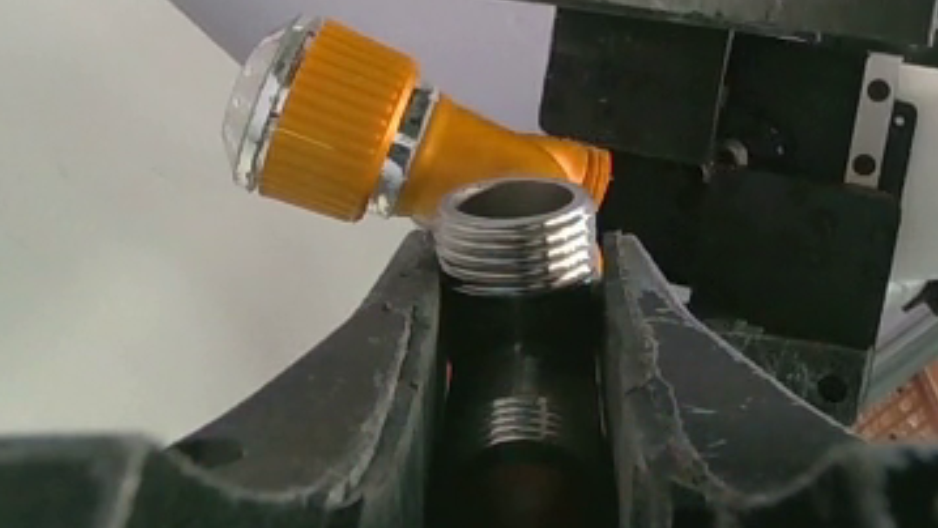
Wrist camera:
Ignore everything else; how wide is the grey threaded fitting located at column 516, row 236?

About 2.0 cm.

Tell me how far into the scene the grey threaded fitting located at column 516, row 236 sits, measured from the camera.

About 12.4 cm.

